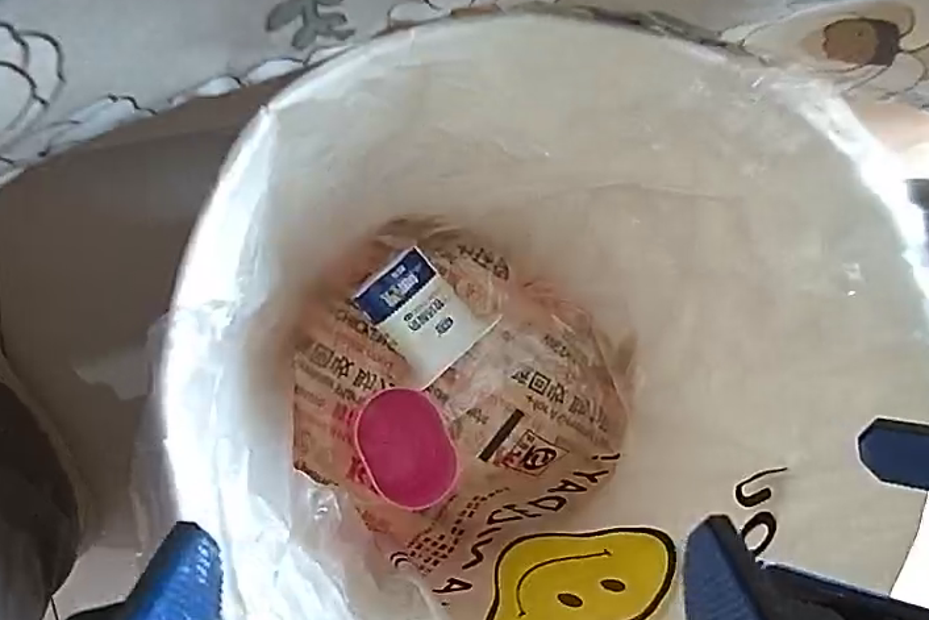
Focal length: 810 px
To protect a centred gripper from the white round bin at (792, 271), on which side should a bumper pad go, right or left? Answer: right
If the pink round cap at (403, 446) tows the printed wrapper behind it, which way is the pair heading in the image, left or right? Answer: left
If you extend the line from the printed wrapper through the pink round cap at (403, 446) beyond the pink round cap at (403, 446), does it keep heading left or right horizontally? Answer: left
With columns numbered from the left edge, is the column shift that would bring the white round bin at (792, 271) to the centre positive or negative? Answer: negative
